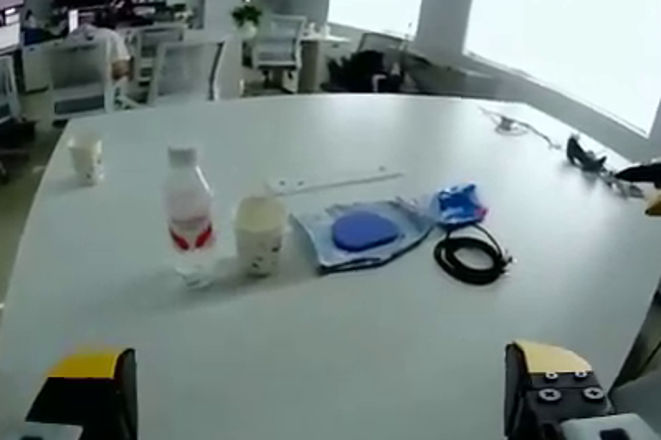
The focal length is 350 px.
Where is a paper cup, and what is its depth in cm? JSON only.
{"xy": [260, 215], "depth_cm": 43.5}
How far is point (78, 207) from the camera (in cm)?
50.7
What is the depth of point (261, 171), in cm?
67.6
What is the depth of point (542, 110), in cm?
206.1
